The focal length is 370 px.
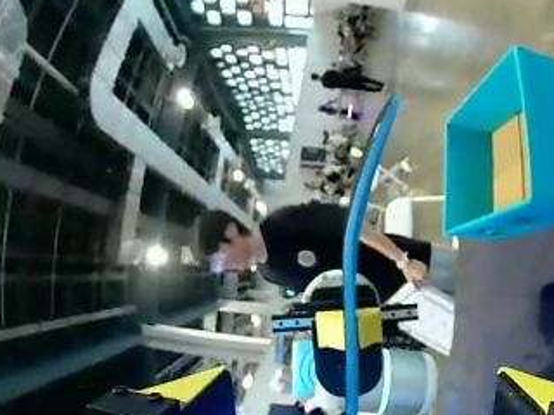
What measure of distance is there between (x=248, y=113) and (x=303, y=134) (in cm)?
149.2

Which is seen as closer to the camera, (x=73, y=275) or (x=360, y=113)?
(x=73, y=275)

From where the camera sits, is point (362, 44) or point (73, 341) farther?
point (362, 44)

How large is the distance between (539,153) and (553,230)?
0.193 metres

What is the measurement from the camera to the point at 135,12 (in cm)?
536.7

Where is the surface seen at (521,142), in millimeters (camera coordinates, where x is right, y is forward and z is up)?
(535, 672, 161)

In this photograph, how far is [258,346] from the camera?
598.0cm

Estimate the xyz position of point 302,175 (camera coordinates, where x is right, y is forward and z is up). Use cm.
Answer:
(52.1, 770.2, 67.7)

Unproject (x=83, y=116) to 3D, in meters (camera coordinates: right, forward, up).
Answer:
(-3.126, 5.095, 1.455)

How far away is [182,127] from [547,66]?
7.628 metres

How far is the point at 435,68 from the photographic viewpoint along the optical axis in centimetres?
377.0

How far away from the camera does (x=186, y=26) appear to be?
6.981 metres

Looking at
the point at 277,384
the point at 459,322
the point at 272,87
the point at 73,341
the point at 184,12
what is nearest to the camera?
the point at 459,322

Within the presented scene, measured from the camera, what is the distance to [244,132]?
330.33 inches

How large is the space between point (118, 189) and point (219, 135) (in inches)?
110.66

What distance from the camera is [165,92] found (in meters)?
6.972

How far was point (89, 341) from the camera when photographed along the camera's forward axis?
5388mm

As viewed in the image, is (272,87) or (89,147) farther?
(272,87)

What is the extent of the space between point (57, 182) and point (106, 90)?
5.256 feet

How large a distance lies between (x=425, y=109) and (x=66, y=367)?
6.341m

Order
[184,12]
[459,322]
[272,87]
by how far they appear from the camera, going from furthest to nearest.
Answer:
[272,87] > [184,12] > [459,322]

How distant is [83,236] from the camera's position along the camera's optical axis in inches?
214.24

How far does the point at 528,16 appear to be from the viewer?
1.744 meters
